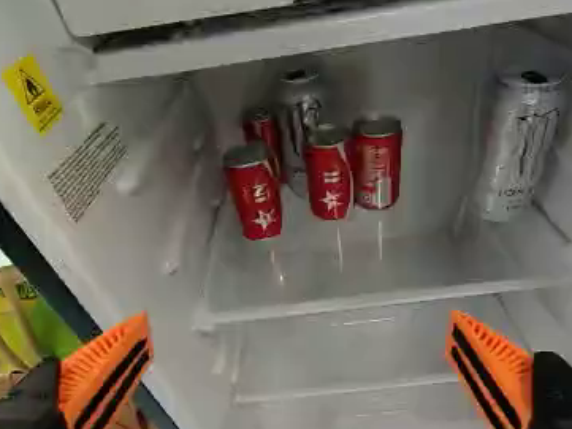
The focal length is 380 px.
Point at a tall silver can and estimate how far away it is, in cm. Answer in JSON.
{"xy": [301, 91], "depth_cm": 42.0}
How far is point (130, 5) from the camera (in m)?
0.198
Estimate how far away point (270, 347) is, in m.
0.573
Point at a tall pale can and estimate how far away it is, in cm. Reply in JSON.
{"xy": [520, 144], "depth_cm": 36.6}
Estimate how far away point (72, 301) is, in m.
0.228
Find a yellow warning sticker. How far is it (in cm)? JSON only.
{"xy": [30, 91], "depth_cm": 18.6}
